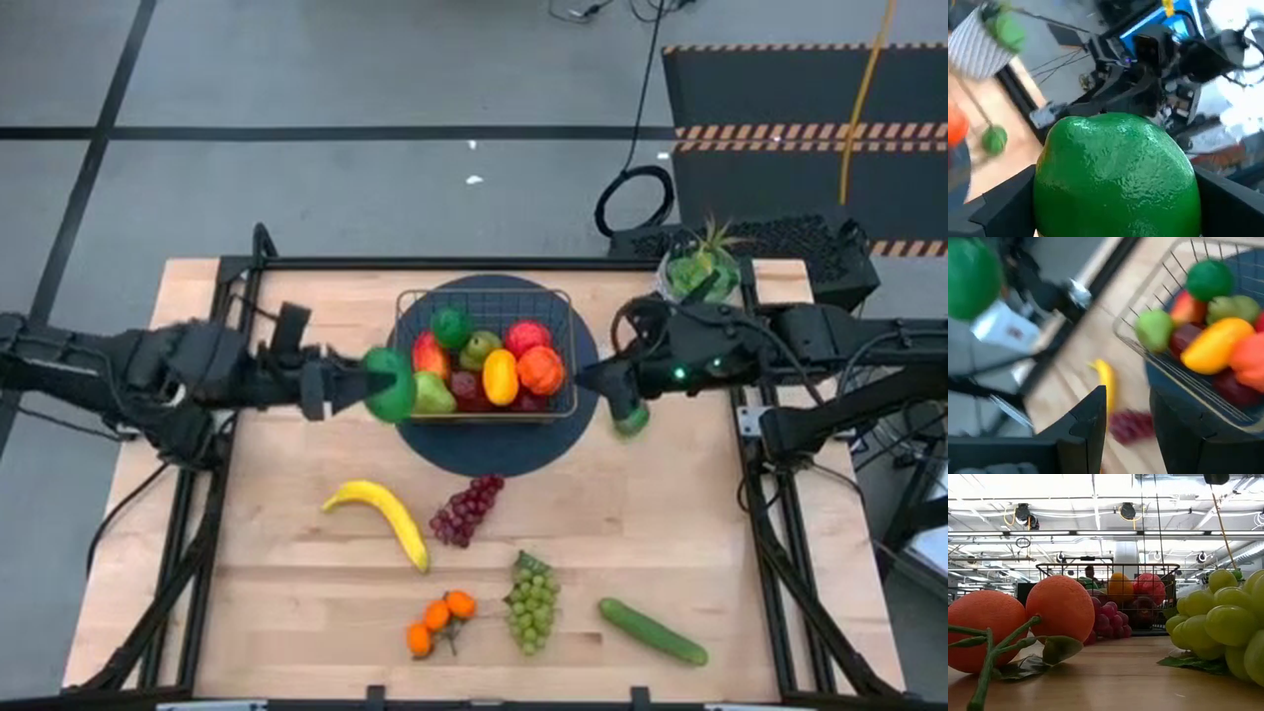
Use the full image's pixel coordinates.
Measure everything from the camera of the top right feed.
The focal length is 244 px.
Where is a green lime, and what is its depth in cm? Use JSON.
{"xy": [1116, 186], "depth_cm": 7.2}
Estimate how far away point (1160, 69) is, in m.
0.35
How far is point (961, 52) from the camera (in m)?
0.56
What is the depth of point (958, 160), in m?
0.46
